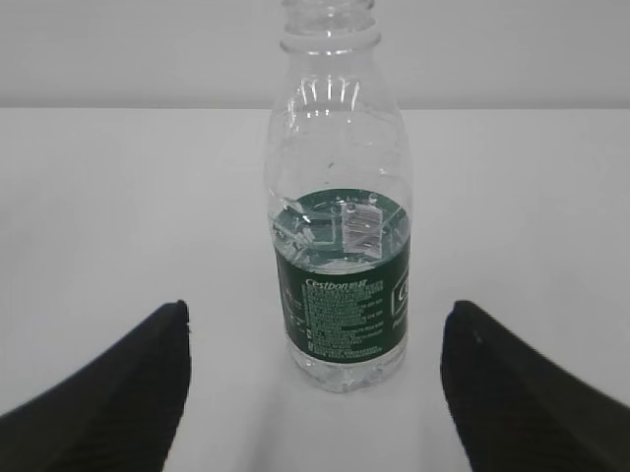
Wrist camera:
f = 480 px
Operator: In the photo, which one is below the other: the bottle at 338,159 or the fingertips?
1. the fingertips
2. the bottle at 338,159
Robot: 1.
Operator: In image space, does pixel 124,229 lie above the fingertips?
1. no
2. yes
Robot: 2.
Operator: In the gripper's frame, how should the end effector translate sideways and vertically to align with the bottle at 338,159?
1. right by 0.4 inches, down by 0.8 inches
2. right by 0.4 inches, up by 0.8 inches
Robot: 2.
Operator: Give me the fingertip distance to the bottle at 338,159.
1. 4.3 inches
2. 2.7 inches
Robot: 2.
